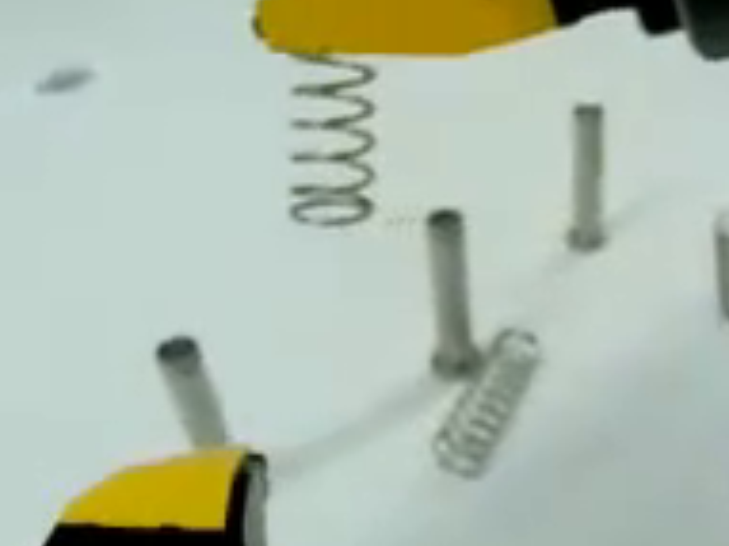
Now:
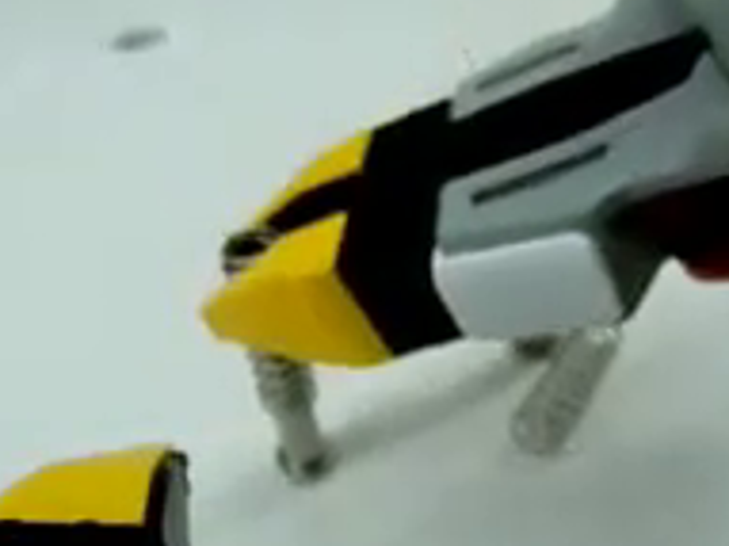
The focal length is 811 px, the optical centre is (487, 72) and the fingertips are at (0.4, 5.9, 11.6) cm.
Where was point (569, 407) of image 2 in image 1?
[489, 425]
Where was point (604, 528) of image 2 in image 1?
[535, 540]
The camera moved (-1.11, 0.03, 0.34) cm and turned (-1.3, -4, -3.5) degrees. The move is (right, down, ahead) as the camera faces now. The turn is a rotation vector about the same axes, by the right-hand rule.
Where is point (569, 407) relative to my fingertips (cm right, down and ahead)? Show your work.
Same point in image 1: (489, 425)
Lens distortion: too large to triangulate
Depth by eye ~ 21.9 cm
Right of the camera ~ 2.4 cm
Down from the camera ~ 9.7 cm
Offset = (right, down, depth) - fingertips = (2.4, 9.7, 21.9) - (0.4, 5.9, 11.6) = (2.0, 3.8, 10.3) cm
Would the fingertips close on that exact spot? no
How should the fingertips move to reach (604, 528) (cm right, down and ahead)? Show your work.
Same point in image 1: (535, 540)
Lens distortion: too large to triangulate
Depth by eye ~ 18.7 cm
Right of the camera ~ 3.1 cm
Down from the camera ~ 11.9 cm
Offset = (right, down, depth) - fingertips = (3.1, 11.9, 18.7) - (0.4, 5.9, 11.6) = (2.7, 6.0, 7.1) cm
Would the fingertips close on that exact spot? no
